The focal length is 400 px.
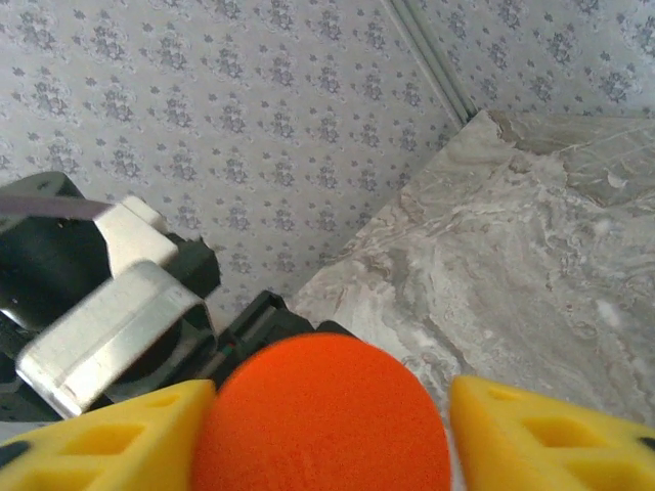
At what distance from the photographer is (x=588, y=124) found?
0.55 metres

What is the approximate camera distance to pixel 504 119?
69.3 cm

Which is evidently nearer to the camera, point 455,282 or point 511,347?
point 511,347

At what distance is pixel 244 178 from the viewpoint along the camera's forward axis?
27.98 inches

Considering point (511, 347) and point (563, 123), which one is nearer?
point (511, 347)

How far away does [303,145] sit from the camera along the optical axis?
0.73 m

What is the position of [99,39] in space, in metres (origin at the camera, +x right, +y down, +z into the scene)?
(-0.332, -0.299, 0.573)

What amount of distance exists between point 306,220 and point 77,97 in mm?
418

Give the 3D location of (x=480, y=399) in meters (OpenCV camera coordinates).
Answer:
(0.029, 0.030, 0.077)

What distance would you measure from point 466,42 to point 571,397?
579mm

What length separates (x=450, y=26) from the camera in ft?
2.20

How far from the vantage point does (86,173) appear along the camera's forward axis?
0.62 m

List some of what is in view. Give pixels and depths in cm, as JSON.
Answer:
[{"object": "round orange cap", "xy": [322, 419], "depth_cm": 7.5}]

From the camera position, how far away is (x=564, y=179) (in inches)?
20.27

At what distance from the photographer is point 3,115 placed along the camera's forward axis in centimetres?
56.1

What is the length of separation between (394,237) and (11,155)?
592mm

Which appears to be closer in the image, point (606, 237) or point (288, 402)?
point (288, 402)
